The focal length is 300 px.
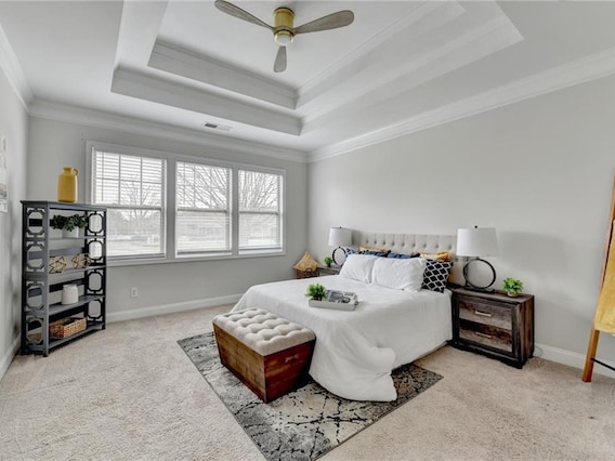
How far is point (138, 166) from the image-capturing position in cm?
426

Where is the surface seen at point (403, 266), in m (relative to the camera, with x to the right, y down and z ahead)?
(1.08, 0.41, 3.39)

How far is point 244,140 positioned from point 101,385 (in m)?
3.79

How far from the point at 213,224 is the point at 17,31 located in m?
3.04

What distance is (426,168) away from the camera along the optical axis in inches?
154

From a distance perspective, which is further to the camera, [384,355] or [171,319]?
[171,319]

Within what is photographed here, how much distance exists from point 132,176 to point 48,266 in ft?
5.27

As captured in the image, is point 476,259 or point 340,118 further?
point 340,118

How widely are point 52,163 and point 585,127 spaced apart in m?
5.64

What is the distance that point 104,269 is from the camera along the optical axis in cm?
376

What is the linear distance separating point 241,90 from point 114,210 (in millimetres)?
2307

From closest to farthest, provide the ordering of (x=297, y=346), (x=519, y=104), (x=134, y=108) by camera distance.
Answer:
1. (x=297, y=346)
2. (x=519, y=104)
3. (x=134, y=108)

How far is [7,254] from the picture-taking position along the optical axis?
9.04ft

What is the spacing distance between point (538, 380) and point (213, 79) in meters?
4.31

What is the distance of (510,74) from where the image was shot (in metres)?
2.86

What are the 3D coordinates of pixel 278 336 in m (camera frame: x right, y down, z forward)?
(-0.21, 0.80, 2.30)

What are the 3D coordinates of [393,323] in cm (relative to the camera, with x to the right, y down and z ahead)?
(75, 81, 263)

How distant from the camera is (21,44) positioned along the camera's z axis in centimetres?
247

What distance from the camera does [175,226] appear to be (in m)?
4.55

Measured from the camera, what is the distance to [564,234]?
2790 mm

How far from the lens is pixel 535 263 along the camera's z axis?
2967 mm

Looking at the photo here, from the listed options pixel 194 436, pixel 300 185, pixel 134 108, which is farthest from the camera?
pixel 300 185

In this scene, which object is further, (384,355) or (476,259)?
(476,259)
